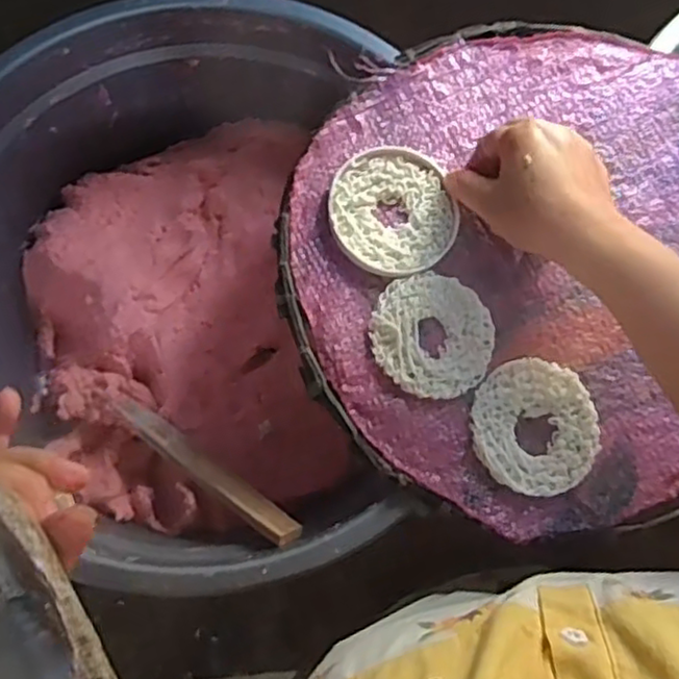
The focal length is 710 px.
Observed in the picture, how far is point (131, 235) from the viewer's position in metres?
0.59

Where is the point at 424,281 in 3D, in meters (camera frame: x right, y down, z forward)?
(0.055, -0.037, 0.458)

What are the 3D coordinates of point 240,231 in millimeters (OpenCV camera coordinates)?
(-82, -89, 586)

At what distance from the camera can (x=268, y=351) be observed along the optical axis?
1.872 ft

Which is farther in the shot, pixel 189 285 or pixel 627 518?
pixel 189 285

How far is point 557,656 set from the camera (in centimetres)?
30.7

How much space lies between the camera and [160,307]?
0.58 m

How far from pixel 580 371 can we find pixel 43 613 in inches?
13.43

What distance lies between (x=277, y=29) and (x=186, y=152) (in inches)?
5.45

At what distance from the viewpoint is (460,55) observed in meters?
0.51

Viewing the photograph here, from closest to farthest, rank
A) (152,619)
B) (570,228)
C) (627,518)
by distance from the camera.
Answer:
(570,228), (627,518), (152,619)

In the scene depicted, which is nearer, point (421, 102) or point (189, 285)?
point (421, 102)

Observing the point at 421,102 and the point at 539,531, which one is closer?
the point at 539,531

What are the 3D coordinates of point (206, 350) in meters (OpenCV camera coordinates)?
(-0.107, 0.009, 0.572)

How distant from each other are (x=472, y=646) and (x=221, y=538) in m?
0.24

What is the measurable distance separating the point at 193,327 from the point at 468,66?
0.29 m

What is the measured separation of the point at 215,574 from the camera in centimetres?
41.2

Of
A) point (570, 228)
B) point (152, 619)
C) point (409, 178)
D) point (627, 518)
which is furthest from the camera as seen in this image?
point (152, 619)

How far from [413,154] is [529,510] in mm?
242

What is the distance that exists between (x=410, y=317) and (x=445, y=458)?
0.09 meters

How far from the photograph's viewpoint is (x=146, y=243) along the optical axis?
587mm

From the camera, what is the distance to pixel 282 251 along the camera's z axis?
18.22 inches

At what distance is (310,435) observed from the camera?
56.5 cm
